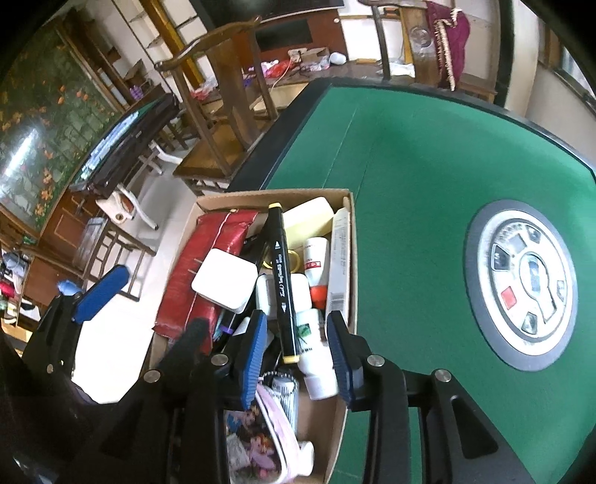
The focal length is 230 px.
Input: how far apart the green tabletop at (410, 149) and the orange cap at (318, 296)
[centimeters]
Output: 27.1
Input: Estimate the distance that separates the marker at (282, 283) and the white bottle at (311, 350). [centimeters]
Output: 6.1
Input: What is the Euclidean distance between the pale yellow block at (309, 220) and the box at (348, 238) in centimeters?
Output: 4.5
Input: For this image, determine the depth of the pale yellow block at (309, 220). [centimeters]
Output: 22.6
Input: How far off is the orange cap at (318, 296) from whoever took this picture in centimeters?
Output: 20.9
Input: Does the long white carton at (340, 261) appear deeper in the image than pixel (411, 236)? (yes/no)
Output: No
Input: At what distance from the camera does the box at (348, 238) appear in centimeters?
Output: 20.7
